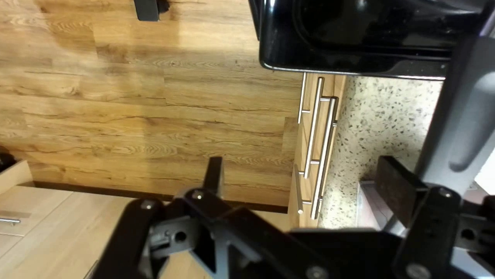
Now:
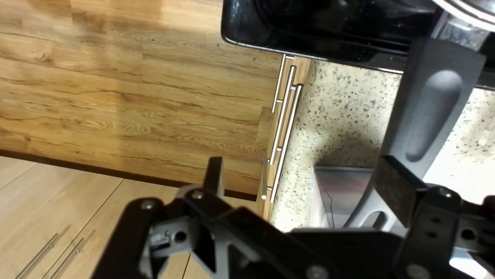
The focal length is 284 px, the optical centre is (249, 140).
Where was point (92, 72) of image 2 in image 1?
[118, 100]
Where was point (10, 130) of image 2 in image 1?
[46, 162]
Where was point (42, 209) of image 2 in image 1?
[81, 236]
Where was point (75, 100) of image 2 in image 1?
[104, 128]
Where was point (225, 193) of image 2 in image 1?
[255, 208]
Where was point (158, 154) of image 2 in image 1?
[186, 173]
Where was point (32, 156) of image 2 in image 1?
[67, 185]
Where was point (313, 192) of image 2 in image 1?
[362, 208]
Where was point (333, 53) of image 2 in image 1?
[378, 68]
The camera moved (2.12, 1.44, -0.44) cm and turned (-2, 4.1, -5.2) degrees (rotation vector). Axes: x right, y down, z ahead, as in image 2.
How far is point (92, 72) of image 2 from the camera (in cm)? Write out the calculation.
Same point in image 1: (118, 100)
Lens distortion: small
Without the rotation = (118, 100) rotated by (2, -4.1, 5.2) degrees = (96, 75)
Shift in x = 96 - 92 = 4 px, too small to triangulate
Estimated depth ~ 119.9 cm
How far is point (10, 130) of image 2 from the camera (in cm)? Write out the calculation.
Same point in image 1: (46, 162)
Lens distortion: small
Without the rotation = (46, 162) rotated by (2, -4.1, 5.2) degrees = (13, 133)
Shift in x = 13 - 10 = 3 px, too small to triangulate
Estimated depth ~ 134.8 cm
